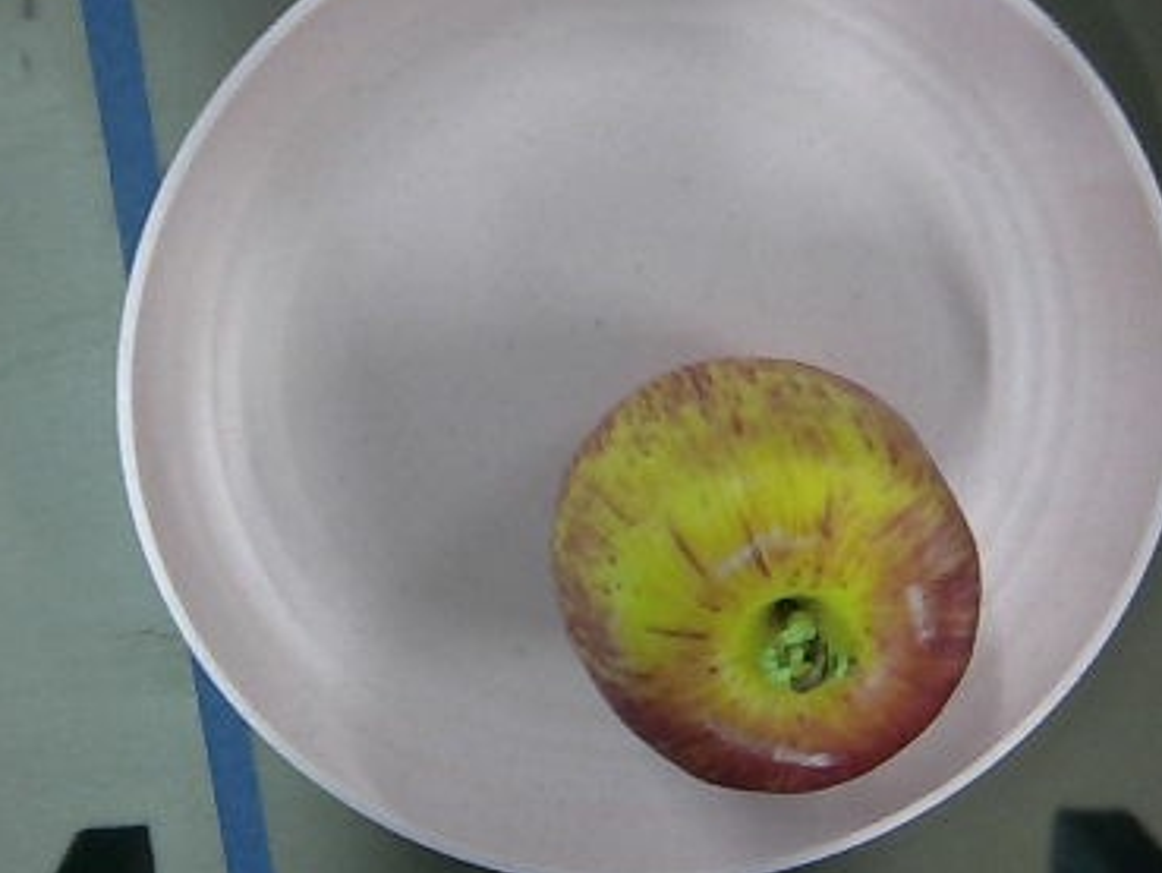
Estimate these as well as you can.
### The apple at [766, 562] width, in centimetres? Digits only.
6.6

